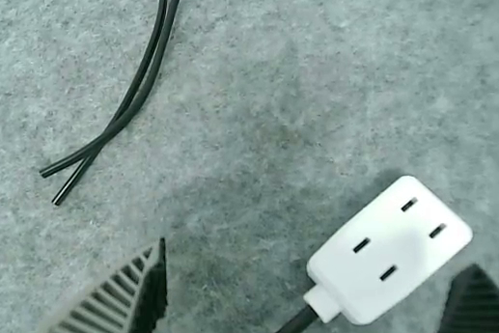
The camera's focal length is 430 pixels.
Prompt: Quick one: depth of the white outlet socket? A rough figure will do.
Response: 146 millimeters

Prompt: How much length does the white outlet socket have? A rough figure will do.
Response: 50 millimeters

